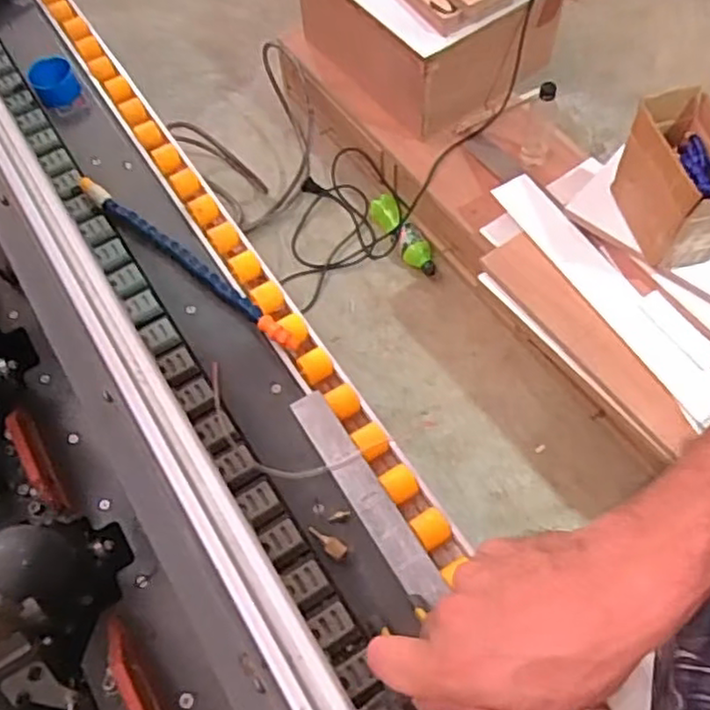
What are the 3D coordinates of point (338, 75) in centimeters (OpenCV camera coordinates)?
(-3.7, -64.3, 160.2)

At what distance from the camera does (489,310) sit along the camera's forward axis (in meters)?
1.530

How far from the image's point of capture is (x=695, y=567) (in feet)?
0.994

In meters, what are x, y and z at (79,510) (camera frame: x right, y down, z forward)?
(-0.228, 0.128, 0.577)

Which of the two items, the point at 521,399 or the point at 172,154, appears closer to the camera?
the point at 172,154

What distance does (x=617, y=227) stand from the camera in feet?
4.222

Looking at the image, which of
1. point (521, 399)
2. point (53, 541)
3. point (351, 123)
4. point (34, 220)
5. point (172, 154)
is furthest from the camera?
point (351, 123)

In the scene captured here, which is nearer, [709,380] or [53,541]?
[53,541]

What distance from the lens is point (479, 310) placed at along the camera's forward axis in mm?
1534

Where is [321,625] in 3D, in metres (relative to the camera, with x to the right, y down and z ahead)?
(-0.025, 0.202, 0.520)

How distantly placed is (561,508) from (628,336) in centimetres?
34.3

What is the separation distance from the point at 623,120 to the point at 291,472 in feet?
5.365

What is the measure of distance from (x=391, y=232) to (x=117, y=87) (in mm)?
859

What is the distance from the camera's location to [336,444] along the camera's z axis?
59.1 centimetres

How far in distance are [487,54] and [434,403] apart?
742 millimetres

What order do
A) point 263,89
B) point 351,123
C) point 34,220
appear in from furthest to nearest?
point 263,89
point 351,123
point 34,220

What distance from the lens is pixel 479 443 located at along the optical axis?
1.398 meters

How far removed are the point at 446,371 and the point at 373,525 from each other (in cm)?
95.1

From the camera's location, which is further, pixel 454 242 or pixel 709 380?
pixel 454 242

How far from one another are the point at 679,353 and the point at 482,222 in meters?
0.469

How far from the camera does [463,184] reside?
1469mm

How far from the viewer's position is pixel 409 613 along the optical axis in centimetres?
51.1

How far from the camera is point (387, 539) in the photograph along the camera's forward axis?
1.804 ft
